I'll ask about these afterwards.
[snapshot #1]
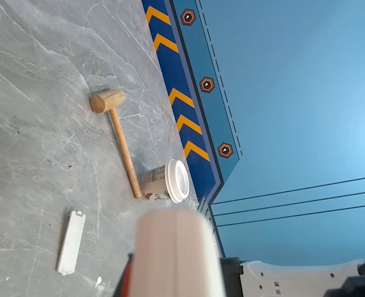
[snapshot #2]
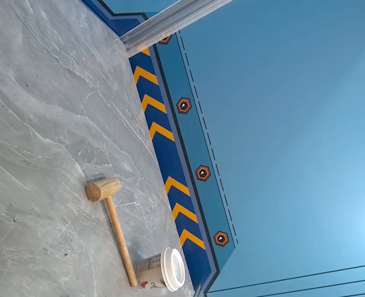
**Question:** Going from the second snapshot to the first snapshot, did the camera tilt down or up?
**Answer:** Down

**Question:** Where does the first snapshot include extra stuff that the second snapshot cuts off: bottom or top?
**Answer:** Bottom

